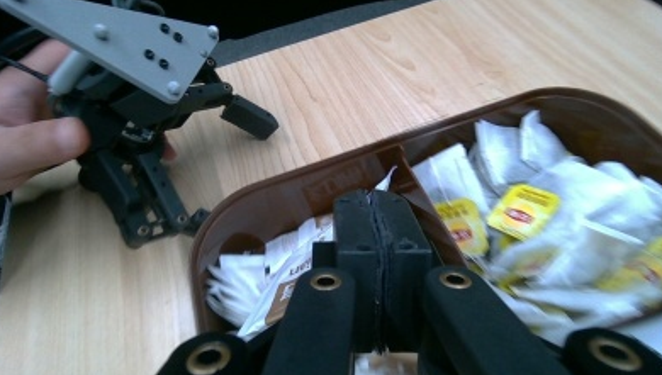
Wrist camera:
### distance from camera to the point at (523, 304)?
~16.7 centimetres

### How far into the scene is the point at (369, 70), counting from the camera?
~34.0 centimetres

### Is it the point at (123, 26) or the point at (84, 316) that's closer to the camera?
The point at (123, 26)

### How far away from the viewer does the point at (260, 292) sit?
~18.8 centimetres

